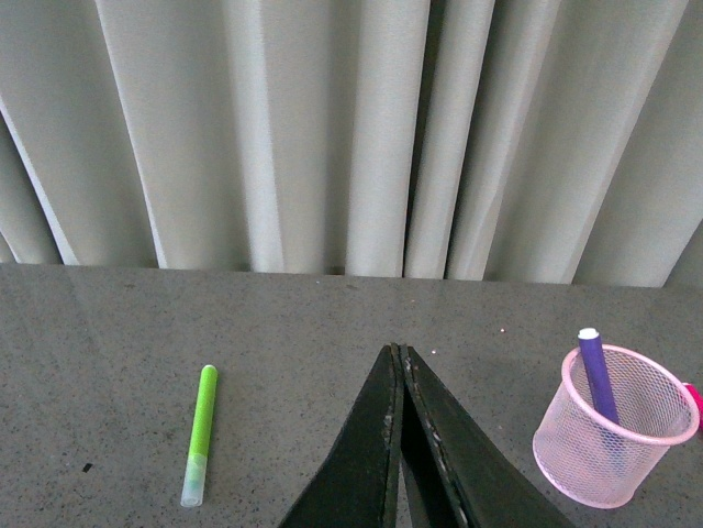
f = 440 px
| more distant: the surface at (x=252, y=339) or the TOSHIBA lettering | Not visible. |
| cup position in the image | (x=610, y=444) |
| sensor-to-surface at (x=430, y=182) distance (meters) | 0.520 |
